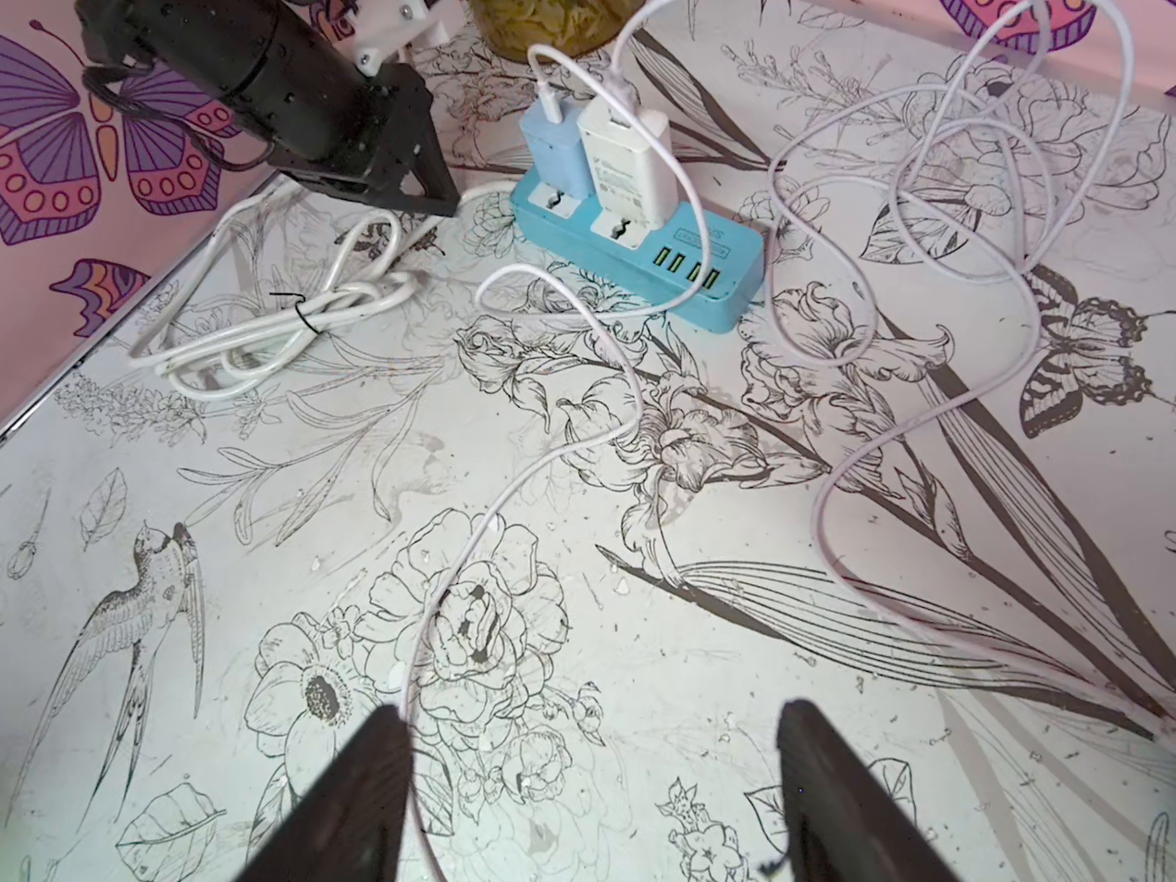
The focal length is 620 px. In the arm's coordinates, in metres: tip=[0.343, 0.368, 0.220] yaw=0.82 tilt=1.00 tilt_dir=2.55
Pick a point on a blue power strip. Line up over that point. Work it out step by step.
Blue power strip: pixel (650, 267)
Going straight down, the gripper lands at: (701, 759)
Gap right in the image ≈ -0.008 m
Gap up in the image ≈ 0.222 m
Image right, in the arm's axes = (cos(yaw), sin(yaw)) = (cos(0.82), sin(0.82)) = (0.682, 0.731)
Image up, in the arm's axes = (-sin(yaw), cos(yaw)) = (-0.731, 0.682)
Move = gap right × image right + gap up × image up = -0.008 × (0.682, 0.731) + 0.222 × (-0.731, 0.682) = (-0.168, 0.146) m
New position = tip + move = (0.343, 0.368) + (-0.168, 0.146) = (0.175, 0.514) m
Length of the move = √((-0.168)² + 0.146²) = 0.223 m
Lined up to begin with (within 0.02 m)? 0.223 ≥ 0.02, so no
